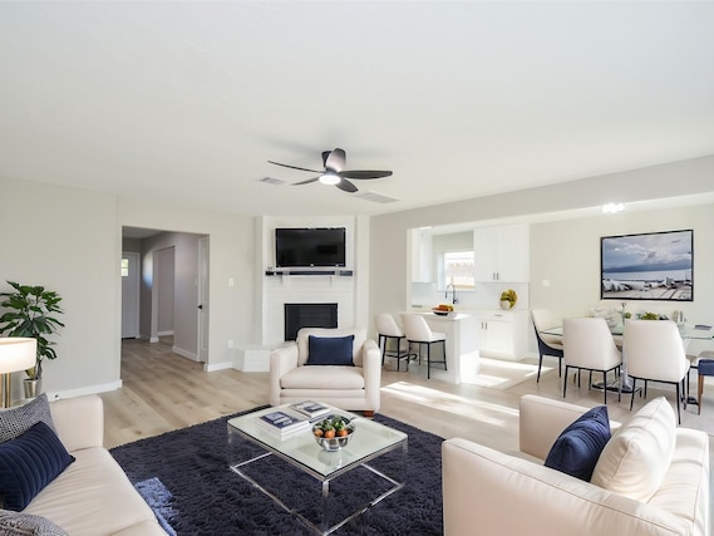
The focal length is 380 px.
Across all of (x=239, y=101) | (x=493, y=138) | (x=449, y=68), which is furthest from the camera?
(x=493, y=138)

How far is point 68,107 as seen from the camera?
8.02 feet

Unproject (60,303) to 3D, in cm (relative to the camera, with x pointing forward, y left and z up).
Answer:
(442, 335, -40)

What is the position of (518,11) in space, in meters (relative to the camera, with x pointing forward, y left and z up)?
(1.55, -0.66, 1.04)

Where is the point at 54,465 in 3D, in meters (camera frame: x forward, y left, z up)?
(1.81, 1.40, -0.91)

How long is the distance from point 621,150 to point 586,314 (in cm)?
340

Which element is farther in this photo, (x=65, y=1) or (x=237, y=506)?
(x=237, y=506)

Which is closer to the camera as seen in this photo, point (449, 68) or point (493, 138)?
point (449, 68)

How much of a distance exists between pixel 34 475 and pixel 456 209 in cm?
467

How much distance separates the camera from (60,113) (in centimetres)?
254

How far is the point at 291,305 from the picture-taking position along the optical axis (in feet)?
20.7

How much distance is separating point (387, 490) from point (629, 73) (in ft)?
9.02

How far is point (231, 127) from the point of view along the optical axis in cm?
274

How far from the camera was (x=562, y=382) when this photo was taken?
4896 mm

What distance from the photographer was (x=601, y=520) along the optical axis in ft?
3.76

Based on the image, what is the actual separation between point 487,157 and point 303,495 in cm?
292

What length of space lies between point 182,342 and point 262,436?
5133 millimetres

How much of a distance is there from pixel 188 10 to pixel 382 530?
261 centimetres

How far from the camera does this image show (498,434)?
3263mm

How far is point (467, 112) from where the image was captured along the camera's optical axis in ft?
8.09

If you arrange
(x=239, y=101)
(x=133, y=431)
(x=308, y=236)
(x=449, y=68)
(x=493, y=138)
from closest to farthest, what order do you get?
1. (x=449, y=68)
2. (x=239, y=101)
3. (x=493, y=138)
4. (x=133, y=431)
5. (x=308, y=236)

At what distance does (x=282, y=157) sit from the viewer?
11.0 ft

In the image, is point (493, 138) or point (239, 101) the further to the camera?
point (493, 138)
